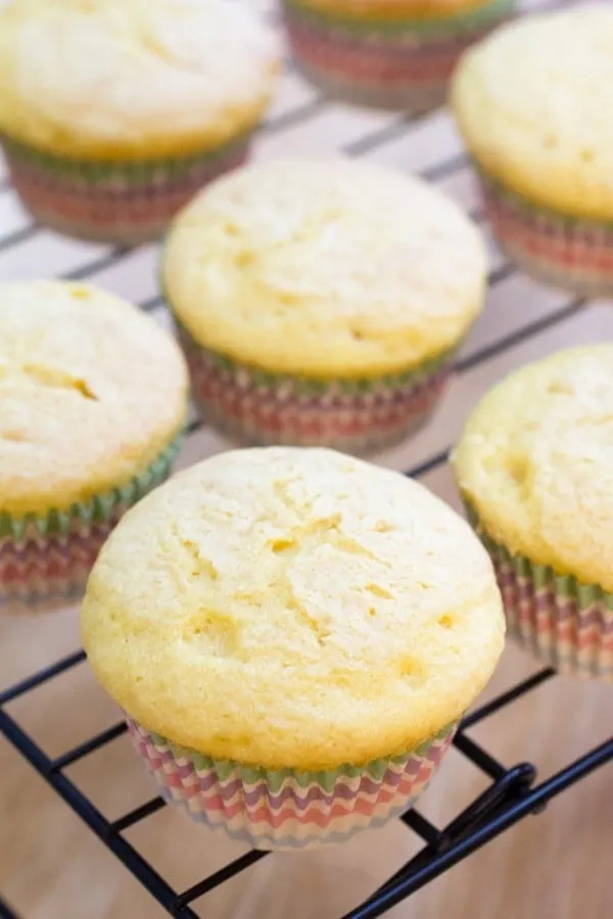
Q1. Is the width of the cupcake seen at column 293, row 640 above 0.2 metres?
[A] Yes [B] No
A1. B

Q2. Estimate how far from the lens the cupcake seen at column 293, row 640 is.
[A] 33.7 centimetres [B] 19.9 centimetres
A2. A

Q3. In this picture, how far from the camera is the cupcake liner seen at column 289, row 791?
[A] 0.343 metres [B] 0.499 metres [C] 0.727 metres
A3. A

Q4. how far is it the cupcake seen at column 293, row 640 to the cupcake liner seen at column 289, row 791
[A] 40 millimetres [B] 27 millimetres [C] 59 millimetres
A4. B

